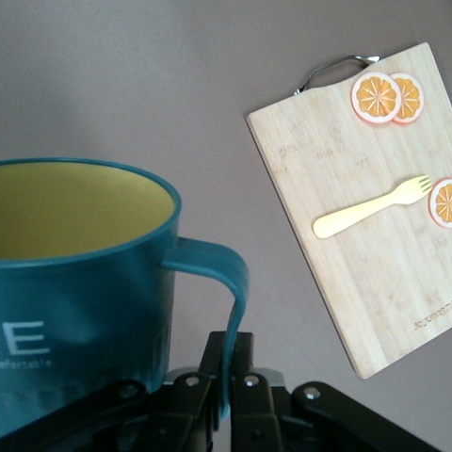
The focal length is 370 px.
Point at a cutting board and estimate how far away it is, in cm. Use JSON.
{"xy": [399, 278], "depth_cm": 42.7}
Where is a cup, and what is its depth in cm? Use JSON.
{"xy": [27, 322], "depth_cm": 9.1}
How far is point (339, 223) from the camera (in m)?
0.402
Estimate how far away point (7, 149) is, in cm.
35.0
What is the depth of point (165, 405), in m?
0.107
